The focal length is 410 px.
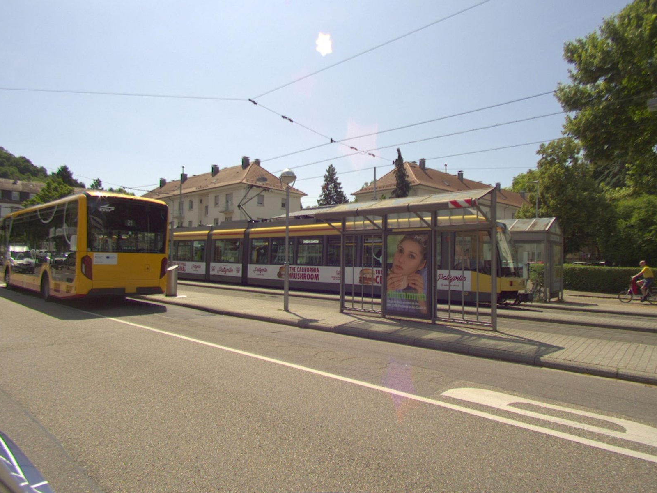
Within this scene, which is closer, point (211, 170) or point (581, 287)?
point (581, 287)

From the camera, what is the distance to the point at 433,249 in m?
8.75

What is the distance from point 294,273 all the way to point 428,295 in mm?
10117

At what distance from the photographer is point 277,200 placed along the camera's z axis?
54200mm

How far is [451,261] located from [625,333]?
404cm

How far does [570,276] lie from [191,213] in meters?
48.0

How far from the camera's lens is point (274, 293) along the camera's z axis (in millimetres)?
17776

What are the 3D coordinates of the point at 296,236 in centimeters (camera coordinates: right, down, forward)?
(-145, -44, 1829)

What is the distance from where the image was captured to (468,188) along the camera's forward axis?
61128 millimetres

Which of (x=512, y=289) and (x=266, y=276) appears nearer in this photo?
(x=512, y=289)

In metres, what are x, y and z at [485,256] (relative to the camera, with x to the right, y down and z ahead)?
(4.95, 0.29, 12.84)

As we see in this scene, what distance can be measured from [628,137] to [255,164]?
4880 cm

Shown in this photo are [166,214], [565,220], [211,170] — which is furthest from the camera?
[211,170]

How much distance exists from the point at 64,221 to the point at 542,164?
43.0 metres

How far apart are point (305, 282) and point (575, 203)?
34.5 meters

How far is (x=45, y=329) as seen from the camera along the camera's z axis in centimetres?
860

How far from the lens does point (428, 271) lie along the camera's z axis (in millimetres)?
8827

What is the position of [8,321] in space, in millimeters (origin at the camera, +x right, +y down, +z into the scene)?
(-7579, 1711, 9730)

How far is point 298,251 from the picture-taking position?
18.3 m

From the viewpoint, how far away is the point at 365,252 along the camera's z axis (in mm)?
10195

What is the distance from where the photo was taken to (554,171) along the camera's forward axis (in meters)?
40.1

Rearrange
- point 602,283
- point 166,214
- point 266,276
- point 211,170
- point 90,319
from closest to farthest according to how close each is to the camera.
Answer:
point 90,319, point 166,214, point 266,276, point 602,283, point 211,170
